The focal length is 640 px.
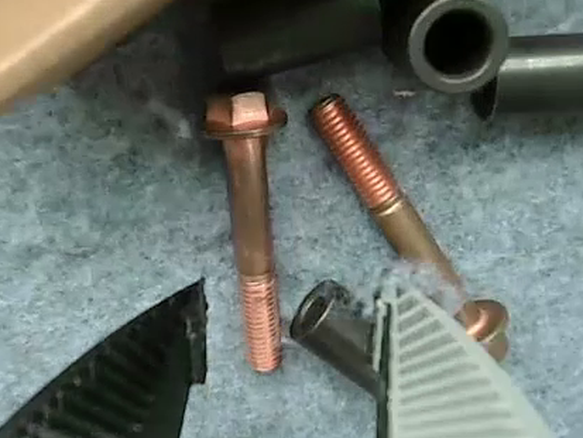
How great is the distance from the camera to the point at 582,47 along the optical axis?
5.29 inches

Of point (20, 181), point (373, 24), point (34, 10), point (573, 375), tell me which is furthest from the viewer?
point (573, 375)

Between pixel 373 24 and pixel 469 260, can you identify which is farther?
pixel 469 260

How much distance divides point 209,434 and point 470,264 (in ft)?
0.280

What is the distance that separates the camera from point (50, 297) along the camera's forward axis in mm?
165

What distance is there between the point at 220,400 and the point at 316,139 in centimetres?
7.8

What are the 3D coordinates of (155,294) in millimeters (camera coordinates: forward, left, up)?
(165, 36, -20)

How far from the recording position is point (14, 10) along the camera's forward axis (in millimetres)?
104

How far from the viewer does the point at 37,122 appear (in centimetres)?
15.0

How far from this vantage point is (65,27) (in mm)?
91

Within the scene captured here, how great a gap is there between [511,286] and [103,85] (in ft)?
0.368

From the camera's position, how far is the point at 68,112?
14.9cm

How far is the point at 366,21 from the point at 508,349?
0.311 ft

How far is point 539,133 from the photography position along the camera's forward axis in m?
0.154

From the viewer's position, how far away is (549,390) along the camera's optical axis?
0.581ft

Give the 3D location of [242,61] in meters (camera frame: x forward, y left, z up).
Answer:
(0.134, 0.010, 0.033)

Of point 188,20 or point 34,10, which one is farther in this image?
point 188,20

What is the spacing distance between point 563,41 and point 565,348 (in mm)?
80

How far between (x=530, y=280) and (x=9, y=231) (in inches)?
5.22

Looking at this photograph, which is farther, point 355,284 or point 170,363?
point 355,284

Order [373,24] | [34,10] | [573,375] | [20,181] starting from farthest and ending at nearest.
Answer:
1. [573,375]
2. [20,181]
3. [373,24]
4. [34,10]

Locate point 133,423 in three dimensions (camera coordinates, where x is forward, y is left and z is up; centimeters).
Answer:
(9.3, 2.3, -3.0)

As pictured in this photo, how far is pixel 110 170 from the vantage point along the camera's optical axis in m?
0.154
